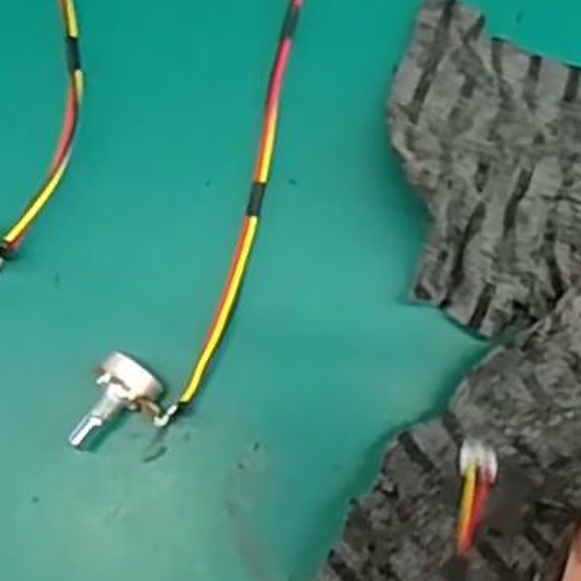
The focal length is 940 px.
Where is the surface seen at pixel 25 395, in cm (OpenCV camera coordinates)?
(-6.7, 2.7, 23.4)

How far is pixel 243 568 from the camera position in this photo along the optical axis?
8.92 inches

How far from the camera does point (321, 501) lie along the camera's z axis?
231 mm

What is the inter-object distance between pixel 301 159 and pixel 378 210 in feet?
0.082

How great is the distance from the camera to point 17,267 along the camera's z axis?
243 millimetres

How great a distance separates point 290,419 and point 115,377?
4.6cm

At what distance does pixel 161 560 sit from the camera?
0.744 ft

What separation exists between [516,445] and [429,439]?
22 millimetres

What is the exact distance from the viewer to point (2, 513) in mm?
228

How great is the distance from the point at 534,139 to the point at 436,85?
29mm

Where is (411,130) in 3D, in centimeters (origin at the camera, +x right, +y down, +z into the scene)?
(3.1, -4.1, 24.0)

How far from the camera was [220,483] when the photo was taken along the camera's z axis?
0.759 feet

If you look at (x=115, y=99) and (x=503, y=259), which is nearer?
(x=503, y=259)

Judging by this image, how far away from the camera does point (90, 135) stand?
0.844 feet

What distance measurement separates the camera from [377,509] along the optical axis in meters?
0.221

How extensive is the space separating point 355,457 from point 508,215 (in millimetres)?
74

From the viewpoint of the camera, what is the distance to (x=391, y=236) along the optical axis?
0.252 m

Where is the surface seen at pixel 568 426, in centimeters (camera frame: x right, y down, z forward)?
(6.6, 3.3, 22.8)

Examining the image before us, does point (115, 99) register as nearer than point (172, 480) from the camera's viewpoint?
No

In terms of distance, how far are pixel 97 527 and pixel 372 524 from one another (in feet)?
0.220

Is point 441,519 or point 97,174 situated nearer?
point 441,519
